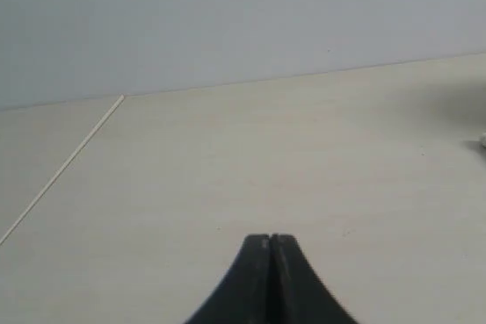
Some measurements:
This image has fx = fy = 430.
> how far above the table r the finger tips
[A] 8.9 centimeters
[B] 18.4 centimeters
B
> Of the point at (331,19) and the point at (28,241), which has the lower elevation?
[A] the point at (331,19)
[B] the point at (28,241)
B
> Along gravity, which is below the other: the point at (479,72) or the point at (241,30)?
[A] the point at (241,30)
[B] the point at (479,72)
B
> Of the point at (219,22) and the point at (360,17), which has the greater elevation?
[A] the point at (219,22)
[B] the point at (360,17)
A
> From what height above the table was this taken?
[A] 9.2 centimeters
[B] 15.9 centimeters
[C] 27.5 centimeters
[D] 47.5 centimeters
C
